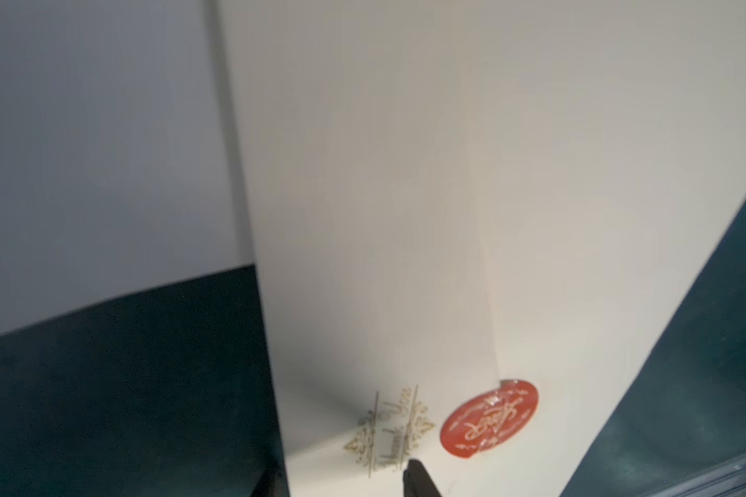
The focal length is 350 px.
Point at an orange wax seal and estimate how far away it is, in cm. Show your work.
Pixel: (489, 419)
Opposite edges: (443, 446), (537, 391)
Span in pixels = sqrt((537 - 443)^2 + (446 - 391)^2) = 109 px
Physical span ≈ 3.1 cm
Depth = focal length * physical span / span in pixels = 350 * 3.1 / 109 = 10.0 cm
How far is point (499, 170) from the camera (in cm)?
6.1
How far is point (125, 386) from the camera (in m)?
0.066
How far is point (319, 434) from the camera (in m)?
0.087
